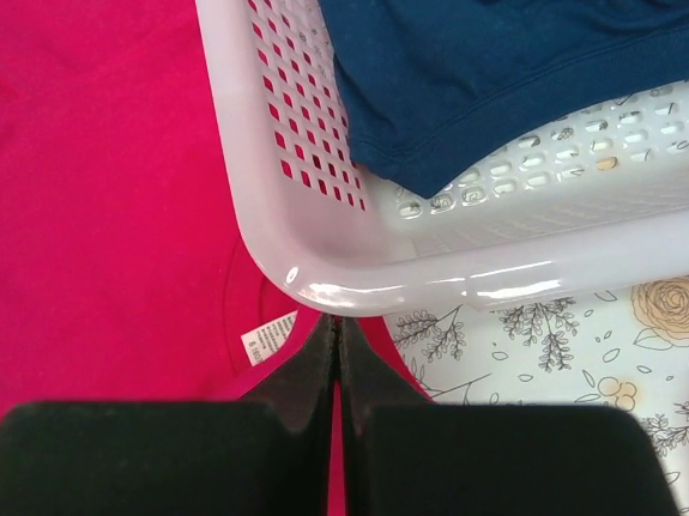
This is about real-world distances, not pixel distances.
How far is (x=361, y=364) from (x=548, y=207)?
0.536 ft

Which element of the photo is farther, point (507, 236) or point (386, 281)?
point (507, 236)

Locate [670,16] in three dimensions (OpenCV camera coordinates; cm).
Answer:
(14.4, -10.7, 20.8)

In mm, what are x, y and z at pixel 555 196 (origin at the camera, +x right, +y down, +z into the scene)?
(101, -29, 225)

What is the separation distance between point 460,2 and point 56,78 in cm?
23.5

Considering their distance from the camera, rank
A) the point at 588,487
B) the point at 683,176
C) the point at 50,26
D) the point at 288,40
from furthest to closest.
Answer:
the point at 50,26, the point at 683,176, the point at 288,40, the point at 588,487

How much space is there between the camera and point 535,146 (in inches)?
8.99

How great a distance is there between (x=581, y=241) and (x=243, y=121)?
0.104 meters

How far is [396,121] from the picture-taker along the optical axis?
0.221 m

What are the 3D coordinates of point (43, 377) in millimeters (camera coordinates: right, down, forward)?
(-168, 67, 259)

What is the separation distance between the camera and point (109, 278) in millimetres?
259

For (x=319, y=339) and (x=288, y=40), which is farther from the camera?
(x=288, y=40)

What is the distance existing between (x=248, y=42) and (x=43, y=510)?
15.0 cm

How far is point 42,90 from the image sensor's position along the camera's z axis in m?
0.280

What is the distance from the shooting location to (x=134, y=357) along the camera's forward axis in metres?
0.251

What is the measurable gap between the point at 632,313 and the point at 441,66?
0.144 m

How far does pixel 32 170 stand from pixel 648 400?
34.8cm

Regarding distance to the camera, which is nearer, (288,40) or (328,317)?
(328,317)

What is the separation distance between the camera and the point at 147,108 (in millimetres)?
266

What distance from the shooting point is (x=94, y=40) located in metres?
0.278

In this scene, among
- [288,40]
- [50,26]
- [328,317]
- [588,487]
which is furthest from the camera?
[50,26]

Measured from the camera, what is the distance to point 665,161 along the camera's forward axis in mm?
219

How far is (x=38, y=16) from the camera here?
0.940 ft
